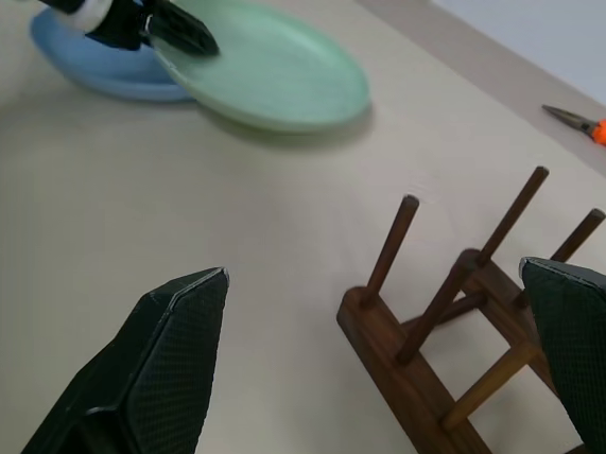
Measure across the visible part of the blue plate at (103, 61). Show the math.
Actual span ≈ 13.8 cm
Edges: (31, 33), (187, 93)
Apparent span = √((187 − 31)² + (93 − 33)²) = 167 px
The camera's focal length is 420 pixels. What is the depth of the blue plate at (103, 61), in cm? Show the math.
Depth = focal length × actual span ÷ apparent span = 420 × 13.8 ÷ 167 = 34.7 cm
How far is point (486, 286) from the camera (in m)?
0.272
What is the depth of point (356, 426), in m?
0.204
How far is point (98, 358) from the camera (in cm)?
6.4
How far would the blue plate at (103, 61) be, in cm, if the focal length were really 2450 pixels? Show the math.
Depth = focal length × actual span ÷ apparent span = 2450 × 13.8 ÷ 167 = 202.5 cm
